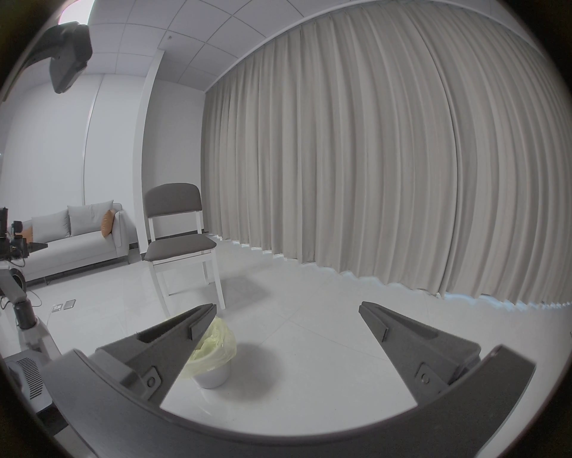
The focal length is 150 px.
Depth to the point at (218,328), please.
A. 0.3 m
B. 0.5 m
B. 0.5 m

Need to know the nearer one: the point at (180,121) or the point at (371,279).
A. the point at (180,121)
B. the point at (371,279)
B. the point at (371,279)

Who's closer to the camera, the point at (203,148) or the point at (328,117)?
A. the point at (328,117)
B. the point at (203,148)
A. the point at (328,117)

